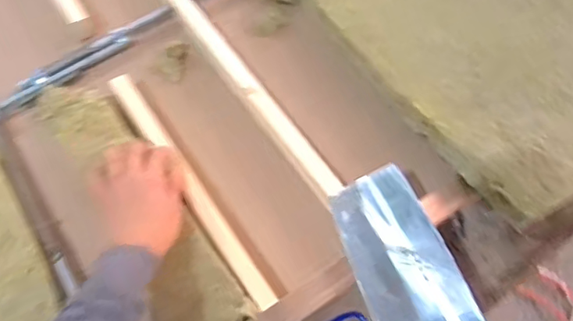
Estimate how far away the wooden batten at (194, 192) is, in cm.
67.0
